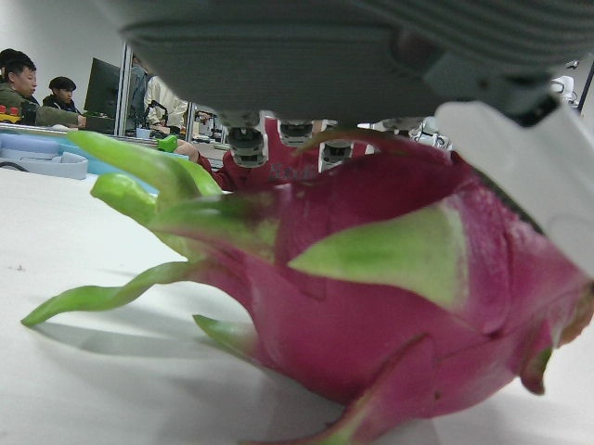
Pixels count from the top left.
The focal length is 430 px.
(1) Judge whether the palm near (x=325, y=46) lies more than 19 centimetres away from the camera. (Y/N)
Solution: N
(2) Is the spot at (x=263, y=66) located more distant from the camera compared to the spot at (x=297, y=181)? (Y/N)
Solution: N
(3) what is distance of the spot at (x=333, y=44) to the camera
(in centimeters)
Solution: 7.7 centimetres
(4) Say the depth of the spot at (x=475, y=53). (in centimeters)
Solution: 6.7 centimetres
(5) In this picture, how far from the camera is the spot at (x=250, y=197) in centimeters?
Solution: 14.8 centimetres
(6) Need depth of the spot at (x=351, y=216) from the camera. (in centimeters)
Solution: 13.3 centimetres
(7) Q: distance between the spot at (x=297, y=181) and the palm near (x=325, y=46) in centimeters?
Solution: 7.9 centimetres
